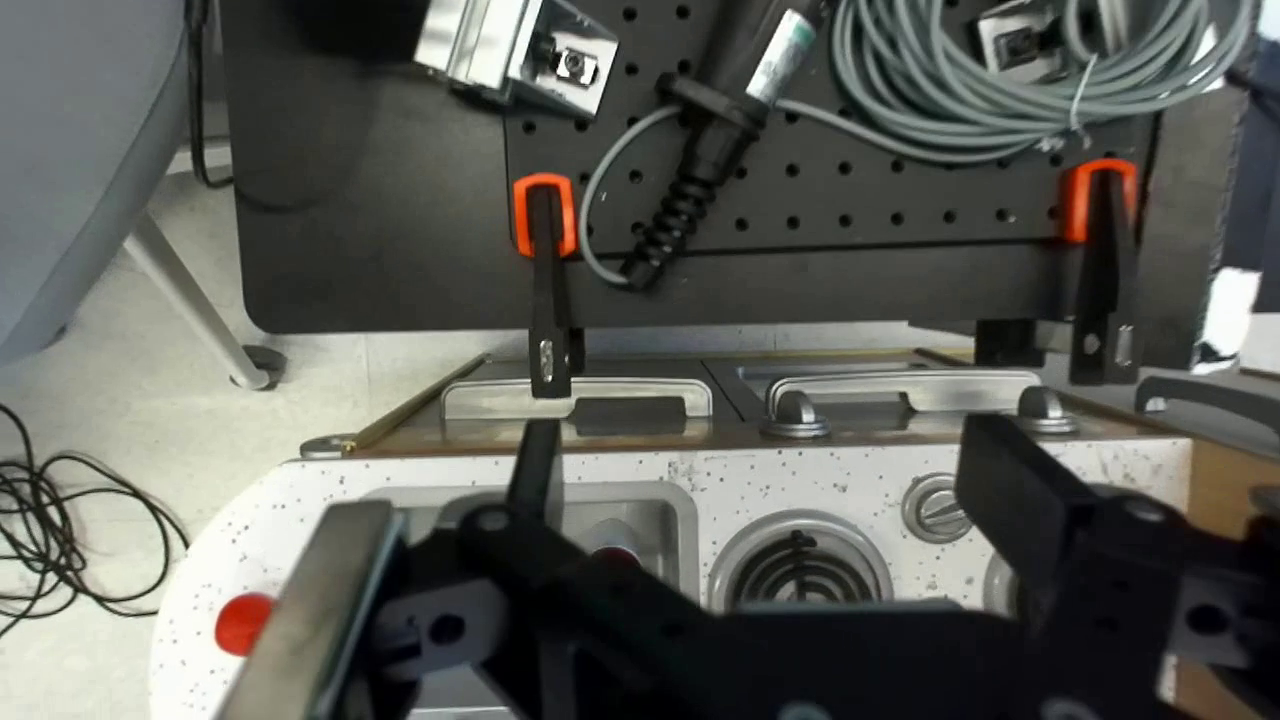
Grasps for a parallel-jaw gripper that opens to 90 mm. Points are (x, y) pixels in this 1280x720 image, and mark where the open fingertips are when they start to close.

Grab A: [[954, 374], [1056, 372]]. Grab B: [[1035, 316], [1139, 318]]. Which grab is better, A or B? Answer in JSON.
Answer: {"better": "B", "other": "finger_hits_object"}

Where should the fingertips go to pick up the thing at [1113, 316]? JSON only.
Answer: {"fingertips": [[1028, 282], [1151, 282]]}

